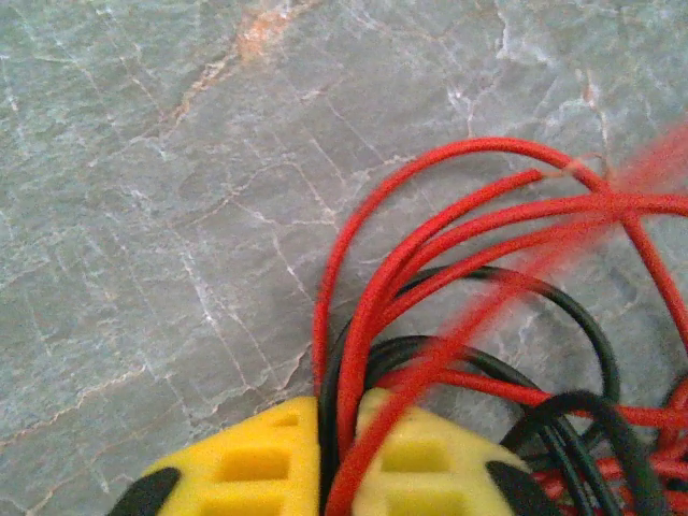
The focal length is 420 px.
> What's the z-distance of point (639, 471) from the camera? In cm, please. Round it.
About 5 centimetres
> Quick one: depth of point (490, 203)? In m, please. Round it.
About 0.10 metres
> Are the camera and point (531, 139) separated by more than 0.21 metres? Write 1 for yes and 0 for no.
0
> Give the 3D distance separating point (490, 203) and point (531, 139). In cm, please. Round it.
About 2 centimetres
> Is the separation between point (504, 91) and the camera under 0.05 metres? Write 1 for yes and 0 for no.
0
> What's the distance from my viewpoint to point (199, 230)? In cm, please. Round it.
About 10 centimetres
